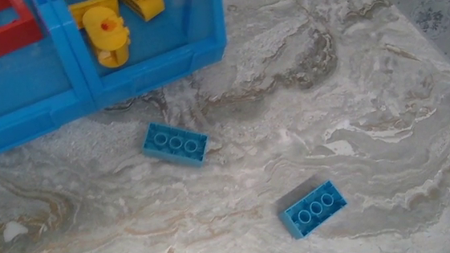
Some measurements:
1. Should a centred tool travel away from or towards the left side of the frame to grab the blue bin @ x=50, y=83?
Towards.
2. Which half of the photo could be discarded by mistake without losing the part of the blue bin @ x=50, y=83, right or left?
Right.
